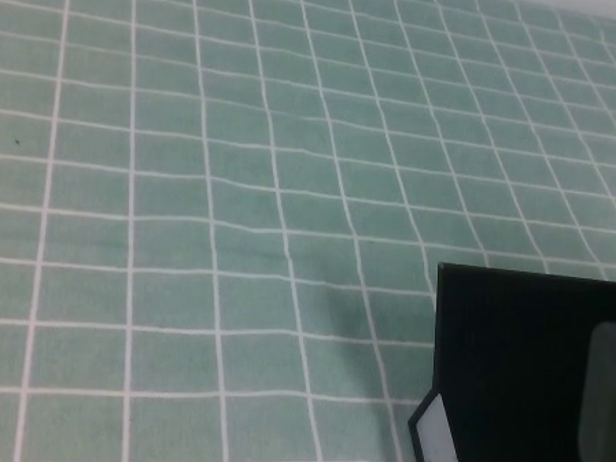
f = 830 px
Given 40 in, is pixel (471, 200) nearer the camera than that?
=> yep
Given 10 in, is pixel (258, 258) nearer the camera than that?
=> nope
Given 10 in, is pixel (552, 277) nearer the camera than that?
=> nope
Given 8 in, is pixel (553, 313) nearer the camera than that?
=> nope
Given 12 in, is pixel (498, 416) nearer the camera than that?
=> nope
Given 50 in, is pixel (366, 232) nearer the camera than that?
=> yep
